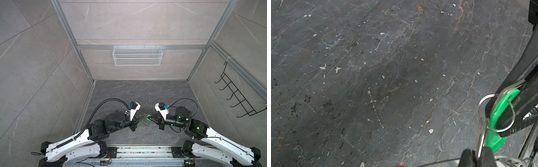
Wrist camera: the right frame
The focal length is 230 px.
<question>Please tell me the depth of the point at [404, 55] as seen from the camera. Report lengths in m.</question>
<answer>0.514 m</answer>
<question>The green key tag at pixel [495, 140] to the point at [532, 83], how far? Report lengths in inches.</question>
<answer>1.4 in</answer>
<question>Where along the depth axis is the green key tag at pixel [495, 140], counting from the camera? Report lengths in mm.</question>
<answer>125 mm</answer>
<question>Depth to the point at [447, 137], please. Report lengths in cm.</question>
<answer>43.5 cm</answer>
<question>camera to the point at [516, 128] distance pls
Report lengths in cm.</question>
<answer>12.0 cm</answer>
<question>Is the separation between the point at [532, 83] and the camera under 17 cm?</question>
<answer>yes</answer>
